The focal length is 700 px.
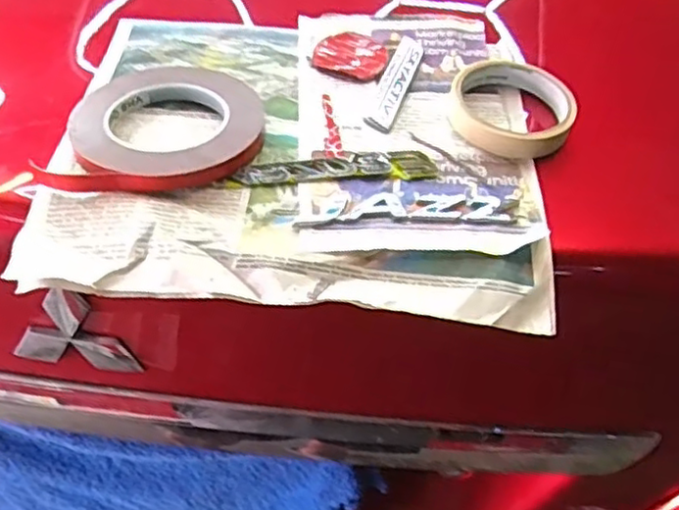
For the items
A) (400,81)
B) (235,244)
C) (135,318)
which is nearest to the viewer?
(235,244)

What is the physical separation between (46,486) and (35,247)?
32.7 cm

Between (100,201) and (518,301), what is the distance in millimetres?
258

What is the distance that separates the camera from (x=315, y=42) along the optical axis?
0.559 meters

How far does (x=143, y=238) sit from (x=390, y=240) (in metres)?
0.146

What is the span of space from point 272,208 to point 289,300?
2.65 inches

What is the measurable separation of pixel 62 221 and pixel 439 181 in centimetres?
23.8

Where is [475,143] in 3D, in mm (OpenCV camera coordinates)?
(97, -79, 493)

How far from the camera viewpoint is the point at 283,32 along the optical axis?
1.848 feet

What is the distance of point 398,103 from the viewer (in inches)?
20.21

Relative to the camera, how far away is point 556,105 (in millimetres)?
517

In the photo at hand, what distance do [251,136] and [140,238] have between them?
0.352 ft

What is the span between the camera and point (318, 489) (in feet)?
1.952

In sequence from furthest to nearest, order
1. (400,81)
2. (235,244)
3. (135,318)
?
(135,318) → (400,81) → (235,244)

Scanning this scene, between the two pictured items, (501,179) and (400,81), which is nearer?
(501,179)

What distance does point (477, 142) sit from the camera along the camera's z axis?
493 millimetres

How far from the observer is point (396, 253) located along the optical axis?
41.6 centimetres

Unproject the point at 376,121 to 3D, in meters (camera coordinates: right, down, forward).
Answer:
(0.027, -0.096, 0.499)

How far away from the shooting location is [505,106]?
1.714ft

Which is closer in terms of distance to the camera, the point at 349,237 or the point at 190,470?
the point at 349,237

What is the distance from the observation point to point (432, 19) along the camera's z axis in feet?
1.923

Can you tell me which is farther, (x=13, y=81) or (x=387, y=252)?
(x=13, y=81)

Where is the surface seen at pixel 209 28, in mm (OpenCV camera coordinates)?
(-106, -184, 567)
